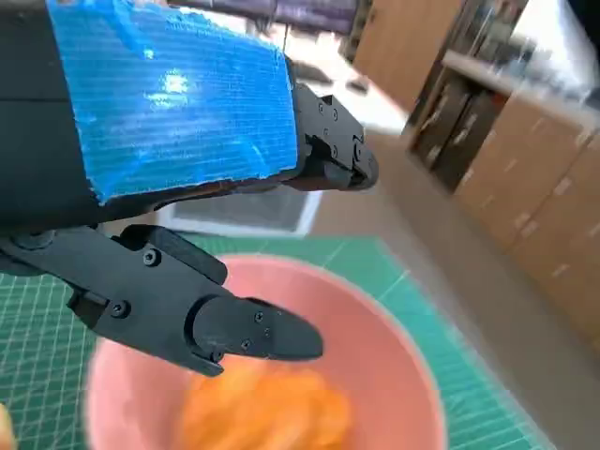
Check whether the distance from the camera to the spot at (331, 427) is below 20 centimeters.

no

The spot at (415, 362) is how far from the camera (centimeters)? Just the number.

24.6

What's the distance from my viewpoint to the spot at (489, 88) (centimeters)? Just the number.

251.4

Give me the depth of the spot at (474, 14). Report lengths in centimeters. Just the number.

275.1

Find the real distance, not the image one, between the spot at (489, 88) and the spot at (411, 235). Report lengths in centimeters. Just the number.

128.1

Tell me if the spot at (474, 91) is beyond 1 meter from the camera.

yes

